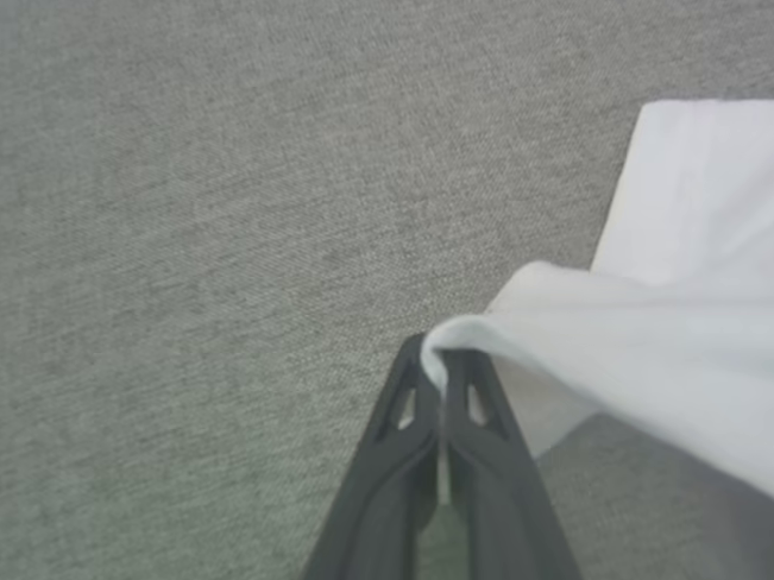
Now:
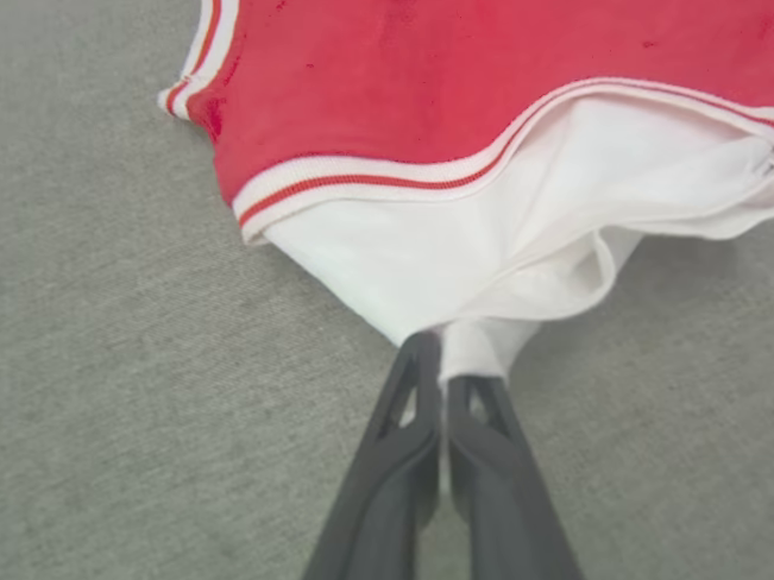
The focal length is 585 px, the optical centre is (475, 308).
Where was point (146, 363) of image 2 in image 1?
[201, 317]
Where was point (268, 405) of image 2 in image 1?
[354, 392]
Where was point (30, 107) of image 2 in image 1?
out of view
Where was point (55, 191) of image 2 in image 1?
[95, 84]
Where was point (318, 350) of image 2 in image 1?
[421, 327]
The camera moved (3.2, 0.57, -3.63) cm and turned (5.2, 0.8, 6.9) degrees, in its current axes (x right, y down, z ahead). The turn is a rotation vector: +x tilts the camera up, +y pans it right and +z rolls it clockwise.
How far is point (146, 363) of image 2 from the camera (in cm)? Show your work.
Match in image 1: (201, 317)
Lens distortion: small
With the camera's turn undone = (201, 317) rotated by (-5.2, -0.8, -6.9) degrees = (195, 404)
Shift in x = 195 − 146 = 49 px
Pixels from centre = 195 − 475 = -280 px
Depth = (focal length × move right − pixels from centre × move ahead) / shift = (585 × 3.2 − (-280) × (-3.63)) / 49 = (1872 − 1016.4) / 49 = 855.6 / 49 = 17.5 cm
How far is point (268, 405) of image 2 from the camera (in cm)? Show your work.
Match in image 1: (354, 392)
Lens distortion: small
With the camera's turn undone = (354, 392) rotated by (-5.2, -0.8, -6.9) degrees = (358, 462)
Shift in x = 358 − 268 = 90 px
Pixels from centre = 358 − 475 = -117 px
Depth = (focal length × move right − pixels from centre × move ahead) / shift = (585 × 3.2 − (-117) × (-3.63)) / 90 = (1872 − 424.71) / 90 = 1447.29 / 90 = 16.1 cm
